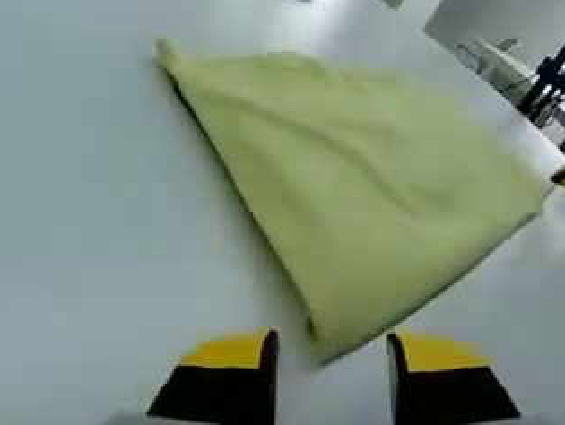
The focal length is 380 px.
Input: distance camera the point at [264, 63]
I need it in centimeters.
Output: Around 28 cm.
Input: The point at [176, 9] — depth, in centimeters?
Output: I'd estimate 30 cm.
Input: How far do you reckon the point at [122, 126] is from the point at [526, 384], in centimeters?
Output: Around 25 cm.
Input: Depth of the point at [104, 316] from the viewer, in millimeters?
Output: Roughly 113 mm.
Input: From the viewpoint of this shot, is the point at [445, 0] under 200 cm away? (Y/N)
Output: N
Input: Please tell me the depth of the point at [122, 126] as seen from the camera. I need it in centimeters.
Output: Approximately 18 cm.
